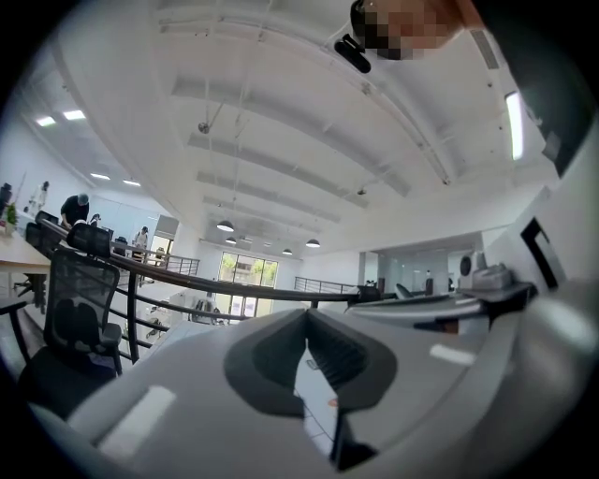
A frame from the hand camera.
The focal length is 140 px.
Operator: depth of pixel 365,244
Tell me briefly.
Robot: Seen from the camera, pixel 365,244 lies at a depth of 4.737 m.
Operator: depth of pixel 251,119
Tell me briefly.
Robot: Seen from the camera, pixel 251,119 lies at a depth of 2.135 m.
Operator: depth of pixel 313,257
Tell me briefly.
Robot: Seen from the camera, pixel 313,257 lies at a depth of 6.627 m.
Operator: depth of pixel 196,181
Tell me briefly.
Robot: Seen from the camera, pixel 196,181 lies at a depth of 3.816 m.
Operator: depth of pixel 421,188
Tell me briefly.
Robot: Seen from the camera, pixel 421,188 lies at a depth of 3.157 m.
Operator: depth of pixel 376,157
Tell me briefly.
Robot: Seen from the camera, pixel 376,157 lies at a depth of 2.645 m.
